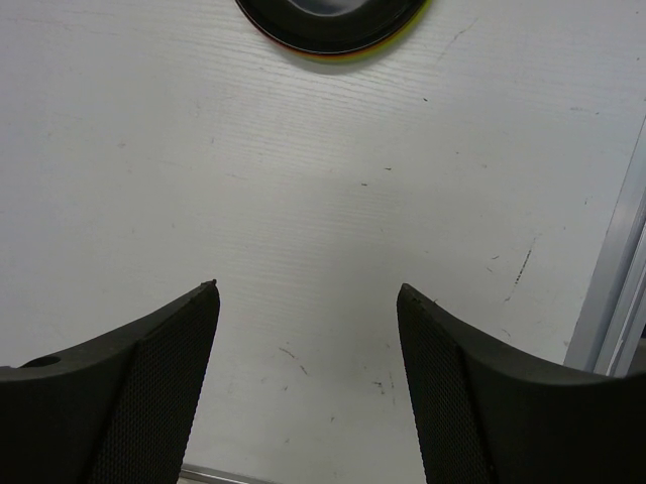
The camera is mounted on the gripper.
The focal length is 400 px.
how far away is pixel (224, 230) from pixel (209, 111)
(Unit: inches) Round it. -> 4 inches
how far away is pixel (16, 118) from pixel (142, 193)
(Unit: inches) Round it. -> 5 inches
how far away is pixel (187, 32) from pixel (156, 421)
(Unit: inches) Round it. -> 12 inches
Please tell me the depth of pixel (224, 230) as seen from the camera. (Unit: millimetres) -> 333 millimetres
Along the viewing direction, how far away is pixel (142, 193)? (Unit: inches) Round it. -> 13 inches
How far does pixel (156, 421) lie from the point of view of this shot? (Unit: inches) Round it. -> 4 inches
